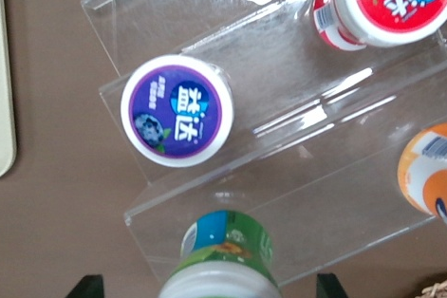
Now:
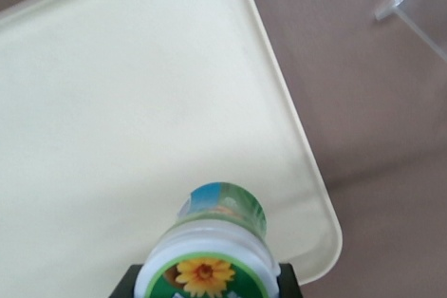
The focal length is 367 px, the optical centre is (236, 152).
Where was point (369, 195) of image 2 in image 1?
[49, 137]
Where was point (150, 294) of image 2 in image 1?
moved
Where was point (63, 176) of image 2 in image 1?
out of view
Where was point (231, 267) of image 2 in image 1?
moved
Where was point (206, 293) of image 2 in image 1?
moved
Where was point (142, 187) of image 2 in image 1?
out of view
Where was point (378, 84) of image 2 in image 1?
[78, 57]
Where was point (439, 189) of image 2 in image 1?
[101, 153]
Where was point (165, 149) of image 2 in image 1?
out of view
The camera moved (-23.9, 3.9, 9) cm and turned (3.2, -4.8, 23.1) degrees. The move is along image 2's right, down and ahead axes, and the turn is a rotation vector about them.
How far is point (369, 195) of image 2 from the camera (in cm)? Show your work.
Same point in image 1: (49, 137)
Lens distortion: small
Without the rotation = (49, 137) rotated by (-3.2, 4.8, -23.1) degrees = (97, 223)
Parallax in x = 97 - 369 = -272 px
Pixels from centre = 97 - 236 = -139 px
Depth = (focal length * move right - pixels from centre * move ahead) / parallax = (367 * (-23.9) - (-139) * 9) / (-272) = (-8771.3 - (-1251)) / (-272) = -7520.3 / (-272) = 27.6 cm
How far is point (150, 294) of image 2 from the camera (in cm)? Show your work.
Same point in image 1: it moved, so can't triangulate
Depth ≈ 13.1 cm
